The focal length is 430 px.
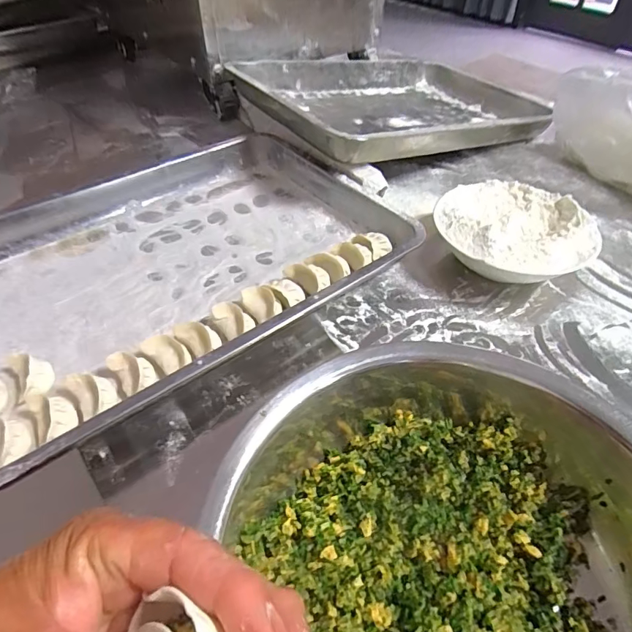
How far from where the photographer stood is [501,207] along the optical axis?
0.512 metres

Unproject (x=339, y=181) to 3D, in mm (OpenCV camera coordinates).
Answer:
(30, -168, 541)

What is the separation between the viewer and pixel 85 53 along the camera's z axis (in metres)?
0.931

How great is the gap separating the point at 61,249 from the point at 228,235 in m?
0.200

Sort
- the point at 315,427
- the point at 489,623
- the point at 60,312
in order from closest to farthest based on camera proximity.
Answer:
1. the point at 489,623
2. the point at 315,427
3. the point at 60,312

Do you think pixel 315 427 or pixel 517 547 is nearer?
pixel 517 547

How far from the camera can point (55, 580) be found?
13.0 centimetres

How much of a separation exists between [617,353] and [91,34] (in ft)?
3.585

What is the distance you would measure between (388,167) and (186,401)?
45.4 centimetres

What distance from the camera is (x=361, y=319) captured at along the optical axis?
444 millimetres

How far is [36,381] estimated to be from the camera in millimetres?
367

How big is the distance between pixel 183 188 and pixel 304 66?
1.026 ft

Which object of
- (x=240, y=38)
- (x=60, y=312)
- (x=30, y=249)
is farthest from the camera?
(x=240, y=38)

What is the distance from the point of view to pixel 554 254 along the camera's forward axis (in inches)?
16.94

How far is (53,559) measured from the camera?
13.3cm

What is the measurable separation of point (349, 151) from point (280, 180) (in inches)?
5.29

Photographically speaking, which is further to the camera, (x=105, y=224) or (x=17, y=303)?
(x=105, y=224)

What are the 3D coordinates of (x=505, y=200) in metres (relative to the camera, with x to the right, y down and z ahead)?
(0.224, -0.137, 0.515)

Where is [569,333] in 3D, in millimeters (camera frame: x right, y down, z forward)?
(250, 17, 429)

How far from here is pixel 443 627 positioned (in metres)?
0.249

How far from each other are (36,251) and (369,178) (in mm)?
407

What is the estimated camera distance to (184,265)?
1.648ft

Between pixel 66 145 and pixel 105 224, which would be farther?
pixel 66 145
